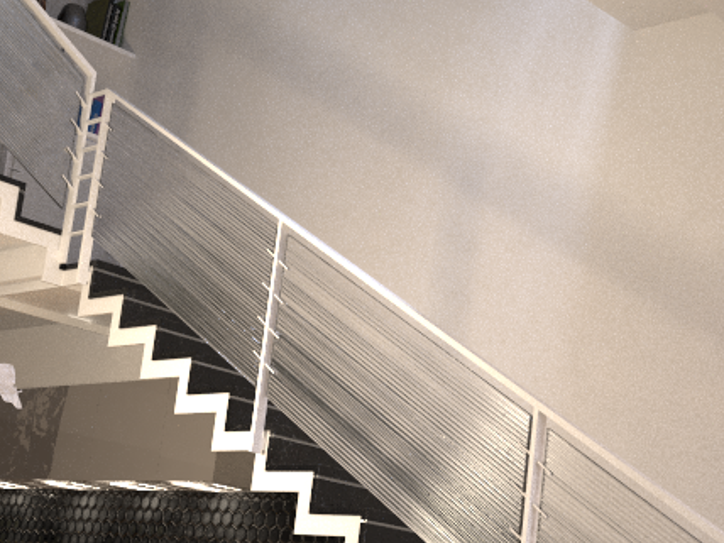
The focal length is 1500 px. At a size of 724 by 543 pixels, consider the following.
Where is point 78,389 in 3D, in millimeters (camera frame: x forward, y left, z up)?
(8182, 1545, -648)

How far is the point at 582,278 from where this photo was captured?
6357mm

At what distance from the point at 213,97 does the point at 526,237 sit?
2.65 metres

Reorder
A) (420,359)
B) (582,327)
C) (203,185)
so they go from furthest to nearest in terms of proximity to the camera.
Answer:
(203,185) → (582,327) → (420,359)

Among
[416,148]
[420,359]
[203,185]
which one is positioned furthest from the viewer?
[416,148]

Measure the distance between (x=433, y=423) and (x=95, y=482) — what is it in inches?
121

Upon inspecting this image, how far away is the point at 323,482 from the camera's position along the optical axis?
589cm

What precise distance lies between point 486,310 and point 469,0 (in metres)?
1.60

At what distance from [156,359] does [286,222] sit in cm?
100

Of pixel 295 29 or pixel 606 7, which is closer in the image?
pixel 606 7

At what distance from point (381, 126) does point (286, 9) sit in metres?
1.19

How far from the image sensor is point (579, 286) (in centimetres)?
636

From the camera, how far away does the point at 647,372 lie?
599 centimetres

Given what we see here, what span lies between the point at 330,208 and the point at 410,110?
0.66 m

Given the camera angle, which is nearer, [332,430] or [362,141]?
[332,430]

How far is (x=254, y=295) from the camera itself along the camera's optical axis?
6.37 m

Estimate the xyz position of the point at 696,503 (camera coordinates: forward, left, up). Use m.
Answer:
(5.67, -1.28, -0.89)

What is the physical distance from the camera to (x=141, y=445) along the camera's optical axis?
765 cm

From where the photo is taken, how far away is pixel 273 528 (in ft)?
23.9

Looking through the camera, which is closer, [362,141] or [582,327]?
[582,327]

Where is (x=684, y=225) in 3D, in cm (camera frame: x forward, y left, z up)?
(606, -131, 18)

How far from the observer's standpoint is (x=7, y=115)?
7377 mm

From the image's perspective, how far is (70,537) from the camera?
848cm
